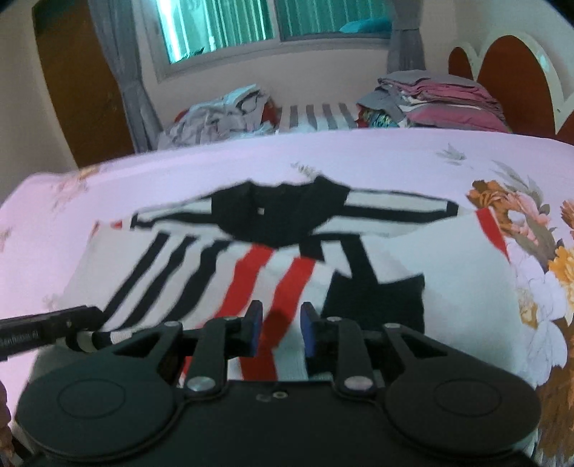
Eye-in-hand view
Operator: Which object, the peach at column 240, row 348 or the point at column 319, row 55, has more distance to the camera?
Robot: no peach in view
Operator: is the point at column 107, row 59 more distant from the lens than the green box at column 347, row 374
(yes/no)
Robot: not in this picture
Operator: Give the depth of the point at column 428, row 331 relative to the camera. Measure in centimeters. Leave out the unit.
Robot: 15.6
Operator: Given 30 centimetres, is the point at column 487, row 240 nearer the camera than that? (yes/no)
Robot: yes
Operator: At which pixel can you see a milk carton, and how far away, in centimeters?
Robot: no milk carton in view
